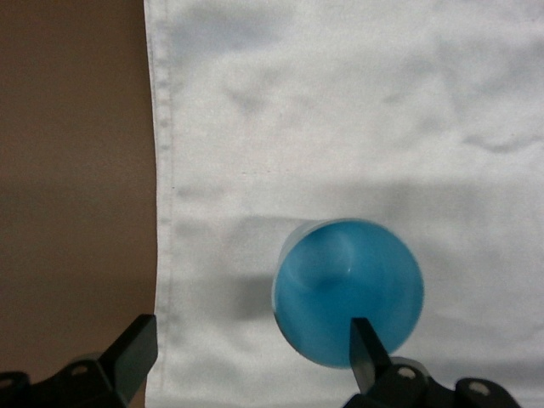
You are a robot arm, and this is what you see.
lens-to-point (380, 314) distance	0.189 m.
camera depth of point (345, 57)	0.234 m.
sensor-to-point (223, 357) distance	0.237 m.
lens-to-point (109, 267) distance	0.239 m.
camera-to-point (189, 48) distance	0.218 m.
